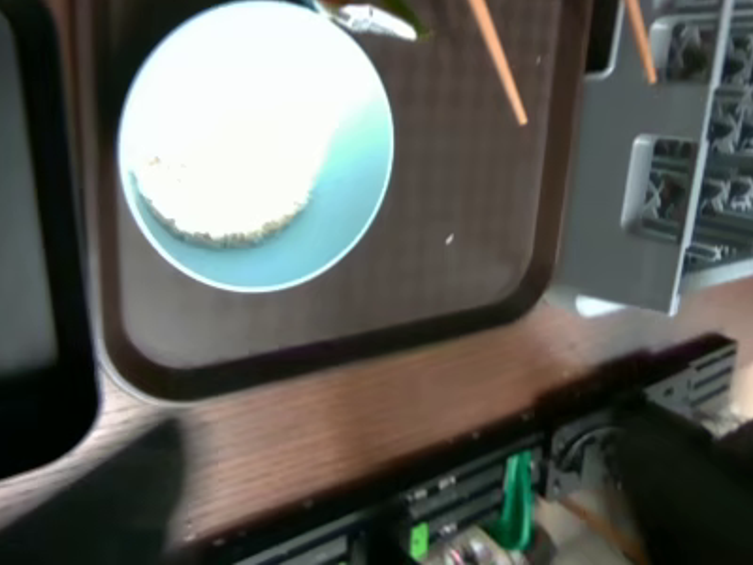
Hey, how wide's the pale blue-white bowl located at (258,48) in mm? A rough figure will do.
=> 120 mm
